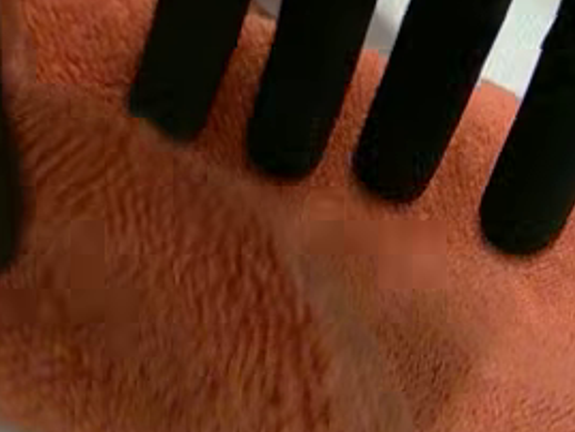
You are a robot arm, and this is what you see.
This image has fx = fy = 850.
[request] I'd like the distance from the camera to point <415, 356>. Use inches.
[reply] Looks like 6.7 in.
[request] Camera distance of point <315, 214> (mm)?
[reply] Estimated at 187 mm.
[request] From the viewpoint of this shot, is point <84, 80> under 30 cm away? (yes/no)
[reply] Yes
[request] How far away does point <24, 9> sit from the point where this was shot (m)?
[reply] 0.169 m, roughly.
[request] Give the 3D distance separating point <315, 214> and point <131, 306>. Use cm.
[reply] About 7.5 cm apart.
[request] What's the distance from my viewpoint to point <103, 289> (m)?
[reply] Approximately 0.118 m.
